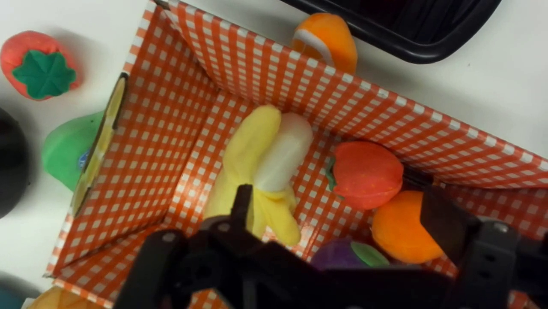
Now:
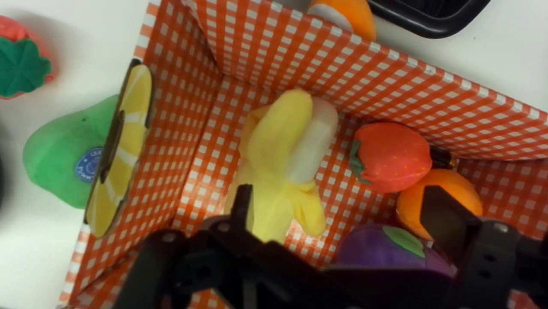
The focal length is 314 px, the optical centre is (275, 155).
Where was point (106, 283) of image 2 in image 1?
[88, 262]
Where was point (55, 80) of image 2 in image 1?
[79, 87]
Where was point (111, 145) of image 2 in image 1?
[94, 143]
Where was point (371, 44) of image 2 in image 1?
[327, 68]
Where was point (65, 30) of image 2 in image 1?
[91, 45]
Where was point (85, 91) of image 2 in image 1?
[103, 97]
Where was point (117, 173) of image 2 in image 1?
[91, 166]
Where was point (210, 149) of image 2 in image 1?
[202, 155]
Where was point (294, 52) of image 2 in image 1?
[267, 72]
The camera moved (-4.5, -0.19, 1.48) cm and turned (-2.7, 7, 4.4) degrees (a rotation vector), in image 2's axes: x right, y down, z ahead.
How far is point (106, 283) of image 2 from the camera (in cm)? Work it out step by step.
Same point in image 1: (88, 262)
Lens distortion: small
With the camera's turn undone = (88, 262) rotated by (2.7, -7, -4.4) degrees = (45, 270)
Parallax in x = 45 - 106 = -61 px
Pixels from centre = 45 - 275 = -230 px
Depth = (focal length * move right - pixels from centre * move ahead) / parallax = (314 * (-4.5) - (-230) * 1.48) / (-61) = (-1413 - (-340.4)) / (-61) = -1072.6 / (-61) = 17.6 cm
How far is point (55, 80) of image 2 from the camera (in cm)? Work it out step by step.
Same point in image 1: (79, 87)
Lens distortion: small
With the camera's turn undone = (79, 87) rotated by (2.7, -7, -4.4) degrees = (12, 83)
Parallax in x = 12 - 55 = -43 px
Pixels from centre = 12 - 275 = -263 px
Depth = (focal length * move right - pixels from centre * move ahead) / parallax = (314 * (-4.5) - (-263) * 1.48) / (-43) = (-1413 - (-389.24)) / (-43) = -1023.76 / (-43) = 23.8 cm
